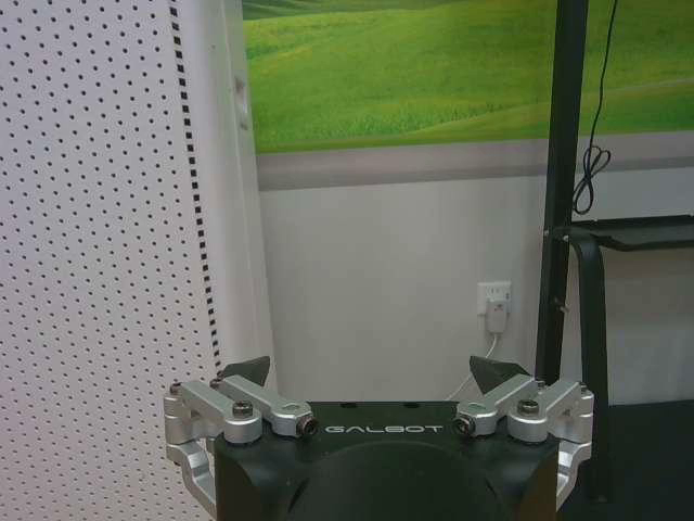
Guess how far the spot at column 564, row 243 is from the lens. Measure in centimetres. 89.1
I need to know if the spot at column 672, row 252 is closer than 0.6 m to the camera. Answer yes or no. No.
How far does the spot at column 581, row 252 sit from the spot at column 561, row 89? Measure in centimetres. 32.5
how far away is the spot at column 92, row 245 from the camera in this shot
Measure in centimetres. 48.9
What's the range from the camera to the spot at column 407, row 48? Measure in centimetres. 92.7
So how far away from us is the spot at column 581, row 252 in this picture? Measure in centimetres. 79.7
